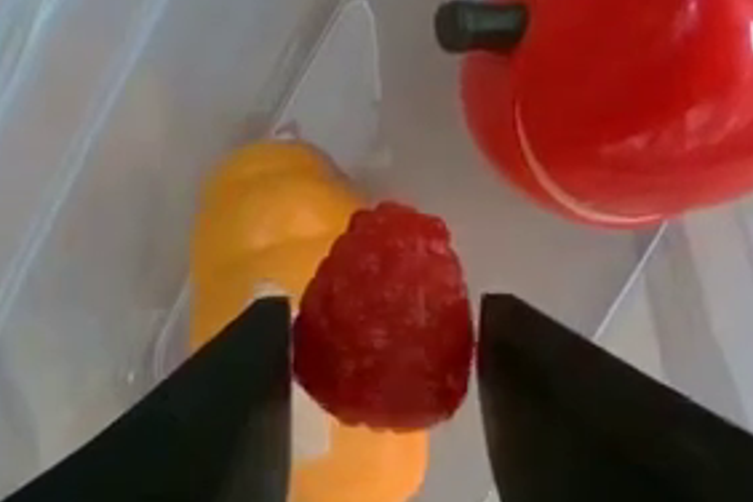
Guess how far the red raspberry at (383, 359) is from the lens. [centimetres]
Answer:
around 10 centimetres
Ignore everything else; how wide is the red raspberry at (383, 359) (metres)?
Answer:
around 0.02 metres
